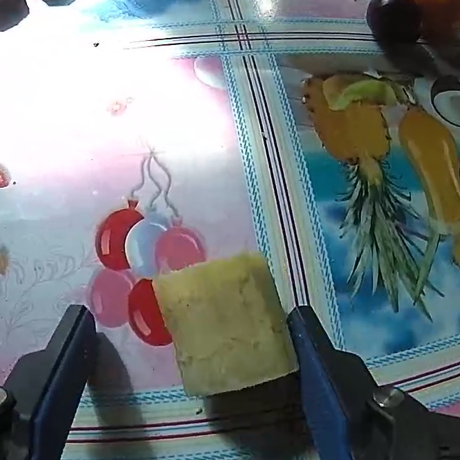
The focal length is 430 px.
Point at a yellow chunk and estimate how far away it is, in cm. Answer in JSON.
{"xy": [227, 325], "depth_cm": 10.4}
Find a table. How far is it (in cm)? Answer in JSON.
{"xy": [265, 12], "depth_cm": 18.6}
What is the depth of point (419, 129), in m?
0.158
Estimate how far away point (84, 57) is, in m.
0.173
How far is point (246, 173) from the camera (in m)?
0.149
